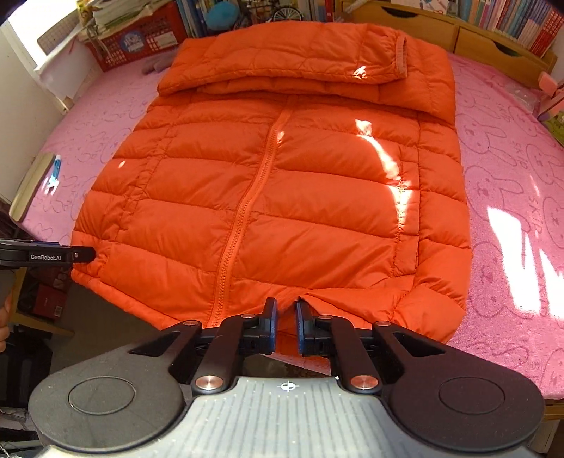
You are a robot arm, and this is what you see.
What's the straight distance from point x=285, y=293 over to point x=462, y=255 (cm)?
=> Somewhere around 15.6 centimetres.
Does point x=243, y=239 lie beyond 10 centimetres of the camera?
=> yep
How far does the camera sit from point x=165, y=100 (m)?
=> 0.336 metres or so.
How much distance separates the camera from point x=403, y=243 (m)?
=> Somewhere near 0.203 metres.
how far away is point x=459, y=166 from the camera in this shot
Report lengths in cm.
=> Its depth is about 23.3 centimetres.
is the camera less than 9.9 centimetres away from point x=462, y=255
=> nope
